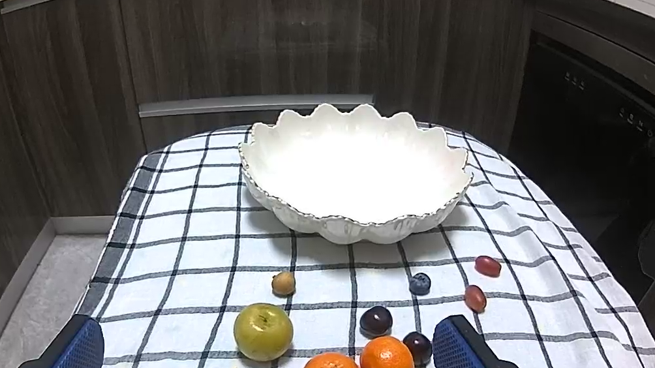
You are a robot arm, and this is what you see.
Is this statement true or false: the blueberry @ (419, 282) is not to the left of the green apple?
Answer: True.
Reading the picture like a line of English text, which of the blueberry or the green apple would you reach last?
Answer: The blueberry.
